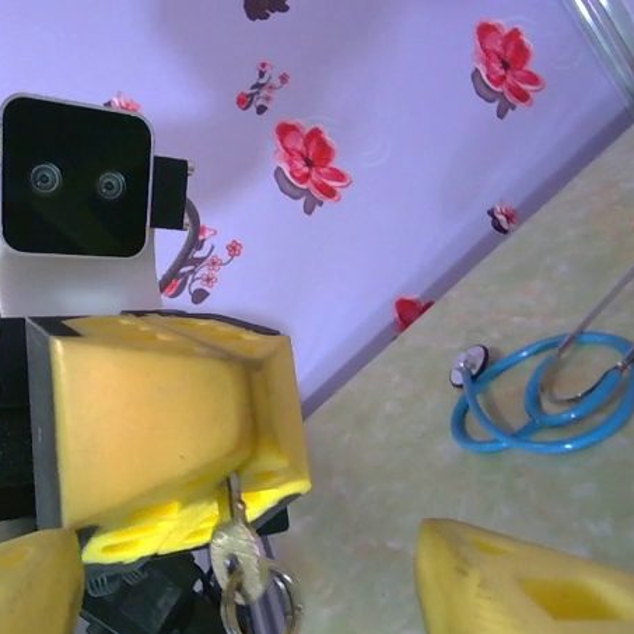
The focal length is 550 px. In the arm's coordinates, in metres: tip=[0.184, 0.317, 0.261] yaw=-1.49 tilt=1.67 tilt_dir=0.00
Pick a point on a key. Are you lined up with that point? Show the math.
Key: pixel (237, 539)
Spot straight below the gripper: (247, 550)
Offset right in the picture ≈ 0.002 m
Offset up in the picture ≈ -0.003 m
Picture right, in the arm's axes = (cos(yaw), sin(yaw)) = (cos(-1.49), sin(-1.49)) = (0.081, -0.997)
Picture up, in the arm's axes = (-sin(yaw), cos(yaw)) = (0.997, 0.081)
Move = offset right × picture right + offset up × picture up = 0.002 × (0.081, -0.997) + (-0.003) × (0.997, 0.081) = (-0.003, -0.002) m
Target = tip + move = (0.184, 0.317) + (-0.003, -0.002) = (0.181, 0.315) m
Length of the move = √((-0.003)² + (-0.002)²) = 0.004 m
Lined up (within 0.02 m)? 0.004 < 0.02, so yes
